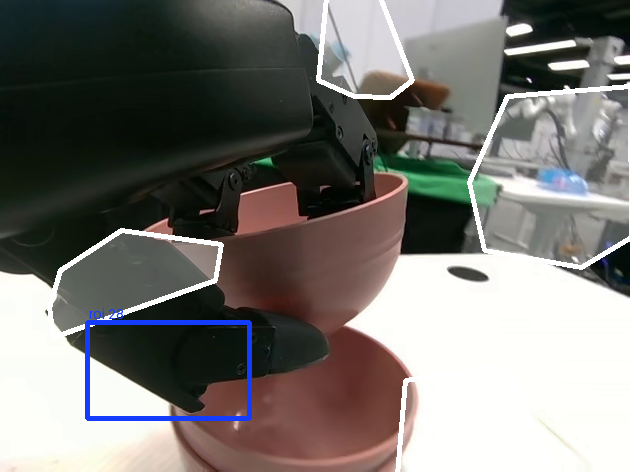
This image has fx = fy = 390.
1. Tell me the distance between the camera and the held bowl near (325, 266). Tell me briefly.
13.4 cm.
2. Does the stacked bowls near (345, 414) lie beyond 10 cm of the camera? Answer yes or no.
yes
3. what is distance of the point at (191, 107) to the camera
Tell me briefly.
Depth: 6.5 cm.
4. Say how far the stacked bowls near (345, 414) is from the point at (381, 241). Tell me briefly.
Roughly 14.0 cm in a straight line.
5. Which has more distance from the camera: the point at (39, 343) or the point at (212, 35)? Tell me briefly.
It would be the point at (39, 343).
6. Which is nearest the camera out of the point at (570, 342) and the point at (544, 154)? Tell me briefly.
It looks like the point at (570, 342) is nearer.
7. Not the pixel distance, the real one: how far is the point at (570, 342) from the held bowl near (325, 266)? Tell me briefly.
I get 38.6 cm.
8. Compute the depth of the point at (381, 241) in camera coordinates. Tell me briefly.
Its depth is about 14.2 cm.
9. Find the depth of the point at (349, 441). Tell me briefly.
I'd say 21.9 cm.
